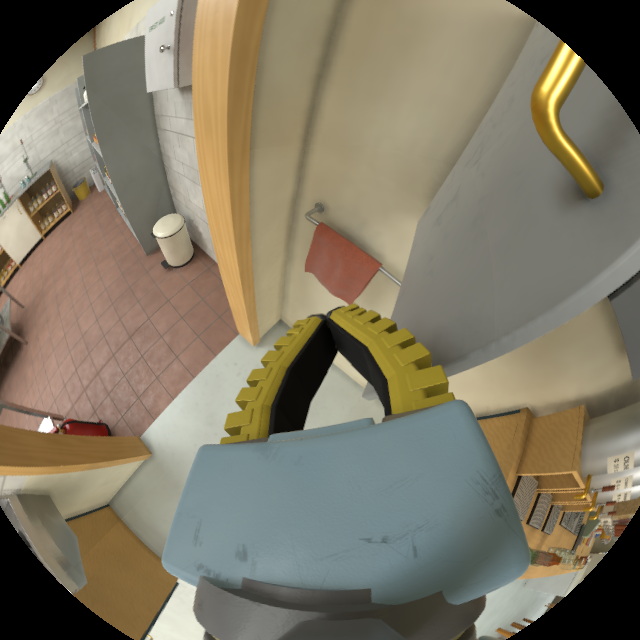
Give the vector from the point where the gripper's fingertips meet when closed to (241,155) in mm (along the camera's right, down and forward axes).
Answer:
(-173, -353, 219)

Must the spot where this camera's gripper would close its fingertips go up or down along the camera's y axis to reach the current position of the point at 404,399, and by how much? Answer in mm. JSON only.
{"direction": "down", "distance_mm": 17}

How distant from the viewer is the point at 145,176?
979 mm

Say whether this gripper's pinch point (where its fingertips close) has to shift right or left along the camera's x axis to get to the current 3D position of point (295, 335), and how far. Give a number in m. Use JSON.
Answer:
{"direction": "left", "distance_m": 0.021}

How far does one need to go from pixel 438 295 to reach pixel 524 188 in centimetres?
10.1

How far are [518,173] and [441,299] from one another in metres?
0.110

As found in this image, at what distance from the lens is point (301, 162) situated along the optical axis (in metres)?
0.541

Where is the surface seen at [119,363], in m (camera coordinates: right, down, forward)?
(-1.387, 0.301, 1.081)

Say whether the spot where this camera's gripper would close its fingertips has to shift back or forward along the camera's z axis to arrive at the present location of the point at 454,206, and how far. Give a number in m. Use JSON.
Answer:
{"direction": "forward", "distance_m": 0.051}

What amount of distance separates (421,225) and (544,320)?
1.071ft

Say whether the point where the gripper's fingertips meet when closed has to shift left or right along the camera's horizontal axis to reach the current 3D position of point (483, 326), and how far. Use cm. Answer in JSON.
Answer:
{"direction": "right", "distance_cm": 6.8}

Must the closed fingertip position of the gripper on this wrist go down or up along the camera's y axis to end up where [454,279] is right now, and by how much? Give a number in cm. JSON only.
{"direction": "up", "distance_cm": 3.6}

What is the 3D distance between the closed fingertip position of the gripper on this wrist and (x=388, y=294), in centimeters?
62.1

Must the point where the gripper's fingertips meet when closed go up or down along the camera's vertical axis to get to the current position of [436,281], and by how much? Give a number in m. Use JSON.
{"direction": "up", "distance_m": 0.040}

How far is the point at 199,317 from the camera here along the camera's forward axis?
136.4 cm

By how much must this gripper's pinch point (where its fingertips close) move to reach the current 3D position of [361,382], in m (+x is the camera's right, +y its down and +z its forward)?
(0.254, 0.387, 1.215)

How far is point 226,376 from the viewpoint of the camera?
124.7cm

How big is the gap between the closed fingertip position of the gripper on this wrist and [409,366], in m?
0.072

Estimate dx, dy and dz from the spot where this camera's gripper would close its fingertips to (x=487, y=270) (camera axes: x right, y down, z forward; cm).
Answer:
(8.4, -3.5, -4.3)

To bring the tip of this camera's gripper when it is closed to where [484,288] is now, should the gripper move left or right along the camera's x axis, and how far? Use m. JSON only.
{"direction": "right", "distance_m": 0.079}
